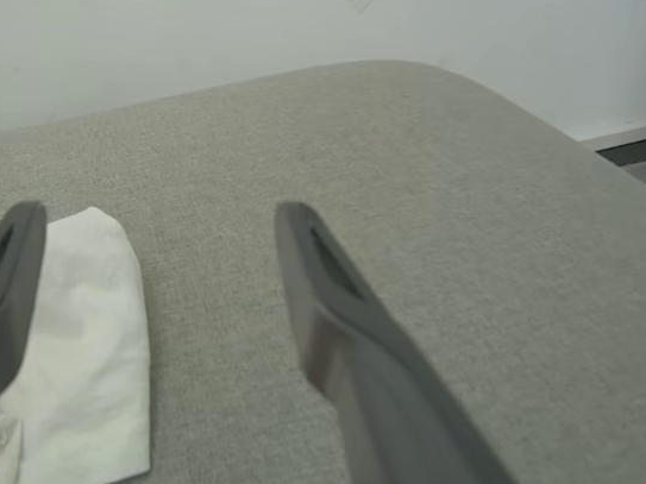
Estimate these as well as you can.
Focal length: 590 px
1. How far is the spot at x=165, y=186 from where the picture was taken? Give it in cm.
31.8 centimeters.
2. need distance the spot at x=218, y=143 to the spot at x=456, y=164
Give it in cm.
13.6 centimeters.
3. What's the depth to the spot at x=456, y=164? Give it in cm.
35.1 centimeters.
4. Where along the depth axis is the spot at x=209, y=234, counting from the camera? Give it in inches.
11.3 inches.
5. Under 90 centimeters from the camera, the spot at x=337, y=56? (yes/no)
Yes.
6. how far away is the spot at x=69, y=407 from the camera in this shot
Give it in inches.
7.6 inches.
